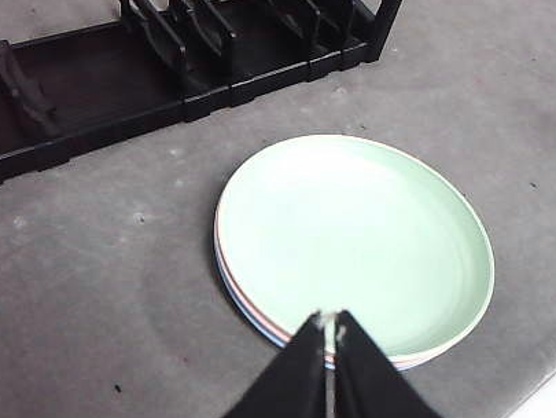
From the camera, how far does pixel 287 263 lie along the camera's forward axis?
1.507 ft

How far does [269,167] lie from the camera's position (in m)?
0.489

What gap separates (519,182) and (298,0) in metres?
0.261

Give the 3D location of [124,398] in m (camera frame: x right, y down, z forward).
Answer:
(-0.092, 0.113, 0.392)

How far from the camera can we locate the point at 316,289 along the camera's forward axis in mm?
451

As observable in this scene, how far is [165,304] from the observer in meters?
0.431

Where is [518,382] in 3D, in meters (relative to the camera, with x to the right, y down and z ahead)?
(0.172, 0.125, 0.442)

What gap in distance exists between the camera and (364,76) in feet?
1.986

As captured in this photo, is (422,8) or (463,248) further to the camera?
(422,8)

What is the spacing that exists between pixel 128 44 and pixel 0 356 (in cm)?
28.5

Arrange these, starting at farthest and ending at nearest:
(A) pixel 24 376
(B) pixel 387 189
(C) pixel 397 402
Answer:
(B) pixel 387 189 > (A) pixel 24 376 > (C) pixel 397 402

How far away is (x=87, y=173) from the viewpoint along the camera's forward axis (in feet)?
1.576

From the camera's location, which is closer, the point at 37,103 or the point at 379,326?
the point at 379,326

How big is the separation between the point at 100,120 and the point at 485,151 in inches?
13.50

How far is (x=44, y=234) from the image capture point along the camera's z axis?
44.5 cm

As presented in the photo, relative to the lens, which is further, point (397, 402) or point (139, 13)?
point (139, 13)

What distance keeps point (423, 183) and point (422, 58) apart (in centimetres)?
19.3

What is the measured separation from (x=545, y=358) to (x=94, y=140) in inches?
14.86

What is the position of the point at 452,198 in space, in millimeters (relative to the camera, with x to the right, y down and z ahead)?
(141, -8, 496)

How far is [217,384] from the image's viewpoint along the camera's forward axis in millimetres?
406

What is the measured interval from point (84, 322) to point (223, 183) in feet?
0.486

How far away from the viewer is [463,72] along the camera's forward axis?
2.094 ft

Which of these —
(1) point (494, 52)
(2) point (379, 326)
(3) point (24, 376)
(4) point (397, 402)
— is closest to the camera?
(4) point (397, 402)
